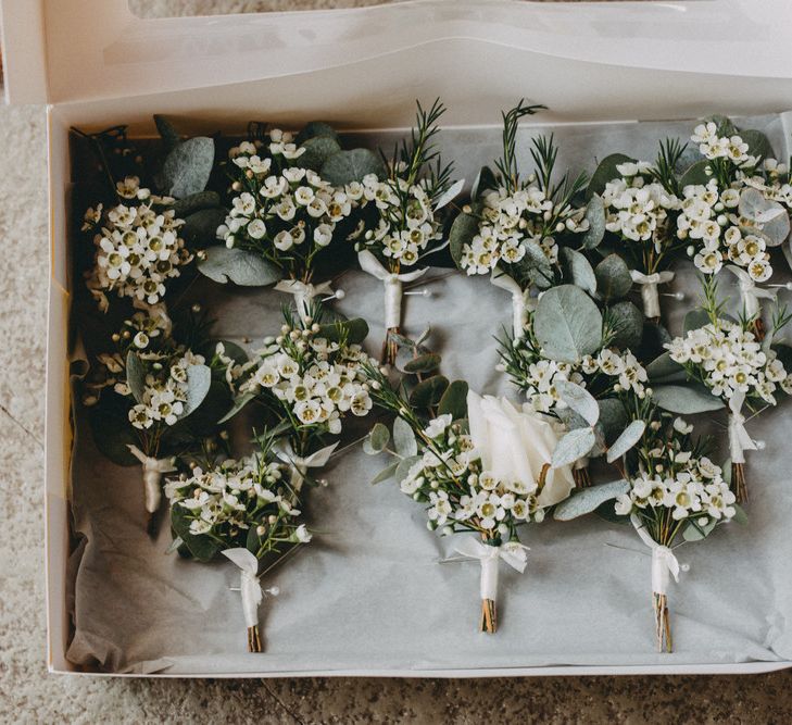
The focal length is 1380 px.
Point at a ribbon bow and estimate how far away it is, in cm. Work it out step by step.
Location: (658, 559)
Edges: (633, 513), (667, 589)
Size in pixels = sqrt((667 - 633)^2 + (589 - 513)^2) = 83 px
Actual size ≈ 3.9 cm
Depth = focal length * actual size / size in pixels = 1380 * 3.9 / 83 = 64.8 cm
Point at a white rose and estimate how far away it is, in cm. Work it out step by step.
Location: (517, 446)
Edges: (467, 394), (566, 497)
Size in pixels = sqrt((566 - 467)^2 + (497 - 394)^2) = 143 px
Actual size ≈ 6.6 cm
Depth = focal length * actual size / size in pixels = 1380 * 6.6 / 143 = 63.7 cm
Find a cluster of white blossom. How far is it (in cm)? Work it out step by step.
Location: (466, 486)
Edges: (422, 457), (541, 520)
Size in pixels = sqrt((541 - 422)^2 + (520 - 457)^2) = 135 px
Actual size ≈ 6.2 cm
Depth = focal length * actual size / size in pixels = 1380 * 6.2 / 135 = 63.4 cm
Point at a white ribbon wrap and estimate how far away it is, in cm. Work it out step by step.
Location: (248, 583)
Edges: (240, 548), (255, 625)
Size in pixels = sqrt((255 - 240)^2 + (625 - 548)^2) = 78 px
Actual size ≈ 3.7 cm
Depth = focal length * actual size / size in pixels = 1380 * 3.7 / 78 = 65.5 cm
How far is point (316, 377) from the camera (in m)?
0.649
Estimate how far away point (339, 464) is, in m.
0.671
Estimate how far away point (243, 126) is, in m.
0.690
